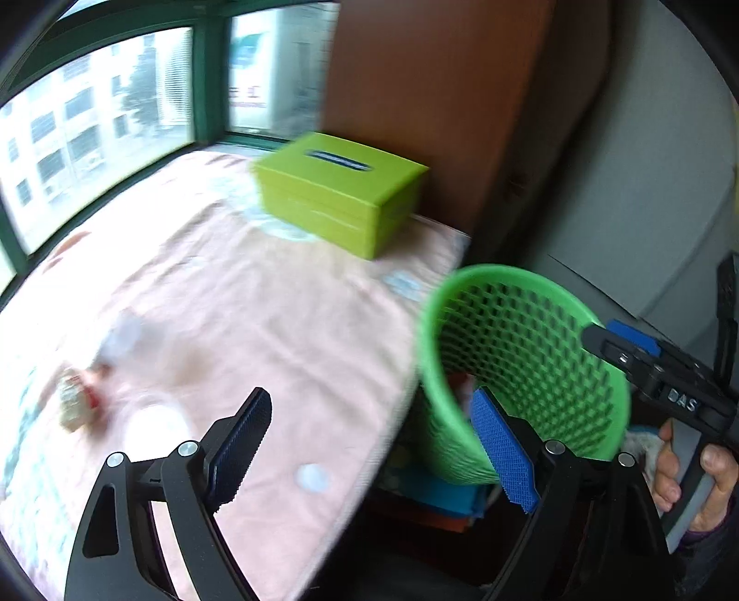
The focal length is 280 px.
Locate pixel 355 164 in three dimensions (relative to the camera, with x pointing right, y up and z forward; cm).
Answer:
(-1.8, 19.9, 34.1)

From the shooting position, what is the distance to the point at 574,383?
31.1 centimetres

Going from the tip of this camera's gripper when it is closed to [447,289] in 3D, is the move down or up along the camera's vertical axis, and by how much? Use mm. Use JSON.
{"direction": "up", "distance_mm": 62}

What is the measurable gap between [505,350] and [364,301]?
0.253m

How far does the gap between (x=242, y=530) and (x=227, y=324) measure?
0.203 meters

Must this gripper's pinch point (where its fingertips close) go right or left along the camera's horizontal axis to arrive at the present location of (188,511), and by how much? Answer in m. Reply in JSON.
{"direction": "left", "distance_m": 0.040}

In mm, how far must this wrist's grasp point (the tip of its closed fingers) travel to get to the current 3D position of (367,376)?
132

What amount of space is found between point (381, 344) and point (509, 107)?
13.71 inches

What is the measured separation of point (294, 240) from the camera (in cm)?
37.1

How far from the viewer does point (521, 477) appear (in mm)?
64

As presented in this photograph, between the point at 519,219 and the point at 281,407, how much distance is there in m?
0.734

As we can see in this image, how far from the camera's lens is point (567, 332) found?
0.325m

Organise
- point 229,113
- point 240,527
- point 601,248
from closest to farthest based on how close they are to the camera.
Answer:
point 240,527 → point 601,248 → point 229,113

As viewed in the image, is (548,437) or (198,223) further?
(198,223)

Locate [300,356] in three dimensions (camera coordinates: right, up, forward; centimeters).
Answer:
(-6.5, -4.0, 26.5)

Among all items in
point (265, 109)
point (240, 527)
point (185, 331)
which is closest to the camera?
point (240, 527)

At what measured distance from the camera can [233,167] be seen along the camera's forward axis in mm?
512

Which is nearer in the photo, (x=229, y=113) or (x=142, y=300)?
(x=142, y=300)

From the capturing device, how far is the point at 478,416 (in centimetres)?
10.2

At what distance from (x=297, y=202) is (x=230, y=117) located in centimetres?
58.8

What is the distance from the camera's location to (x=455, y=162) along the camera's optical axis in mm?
362

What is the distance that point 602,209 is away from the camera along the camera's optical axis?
1.438ft

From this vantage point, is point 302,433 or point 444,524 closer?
point 302,433

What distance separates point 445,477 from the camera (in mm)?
352

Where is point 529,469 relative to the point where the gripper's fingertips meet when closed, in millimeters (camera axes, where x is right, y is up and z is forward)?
(45, -9, -69)

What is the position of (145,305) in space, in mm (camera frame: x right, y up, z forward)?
(-275, 11, 271)

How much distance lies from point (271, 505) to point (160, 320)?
232 millimetres
